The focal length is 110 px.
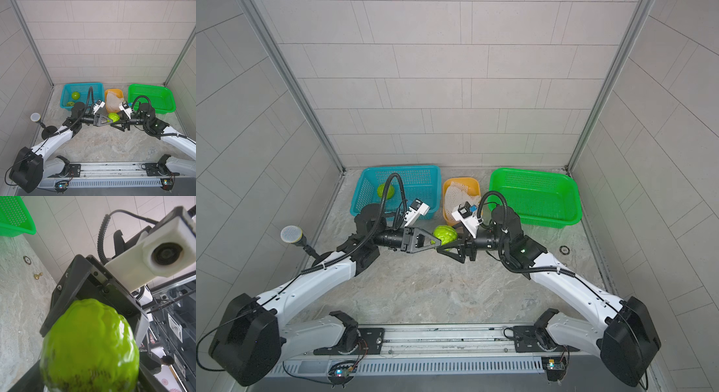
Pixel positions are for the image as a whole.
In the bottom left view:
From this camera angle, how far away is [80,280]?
102 millimetres

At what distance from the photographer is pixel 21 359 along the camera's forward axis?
283 millimetres

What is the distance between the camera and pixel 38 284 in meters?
0.479

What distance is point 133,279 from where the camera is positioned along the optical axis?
148 millimetres

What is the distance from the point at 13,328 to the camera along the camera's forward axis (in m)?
0.298

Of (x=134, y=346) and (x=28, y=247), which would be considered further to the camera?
(x=28, y=247)

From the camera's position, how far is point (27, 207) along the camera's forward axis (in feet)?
1.687

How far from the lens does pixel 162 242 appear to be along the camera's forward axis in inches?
4.25

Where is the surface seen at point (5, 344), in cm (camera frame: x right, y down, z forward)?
(-24.3, 12.4, 26.1)

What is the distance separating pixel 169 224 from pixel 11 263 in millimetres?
474

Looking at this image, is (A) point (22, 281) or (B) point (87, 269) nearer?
(B) point (87, 269)

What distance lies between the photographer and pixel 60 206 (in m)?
0.529

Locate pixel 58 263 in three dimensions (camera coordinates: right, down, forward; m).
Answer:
(-0.246, -0.172, 0.657)

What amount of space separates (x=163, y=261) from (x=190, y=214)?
1.67 inches

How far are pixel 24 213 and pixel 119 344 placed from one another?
0.584 m

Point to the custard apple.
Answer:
(88, 345)

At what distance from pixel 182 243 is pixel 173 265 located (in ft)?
0.062

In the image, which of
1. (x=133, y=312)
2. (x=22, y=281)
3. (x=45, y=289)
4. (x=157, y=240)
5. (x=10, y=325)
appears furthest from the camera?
(x=45, y=289)

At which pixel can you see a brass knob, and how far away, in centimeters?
(38,275), 47.7 centimeters
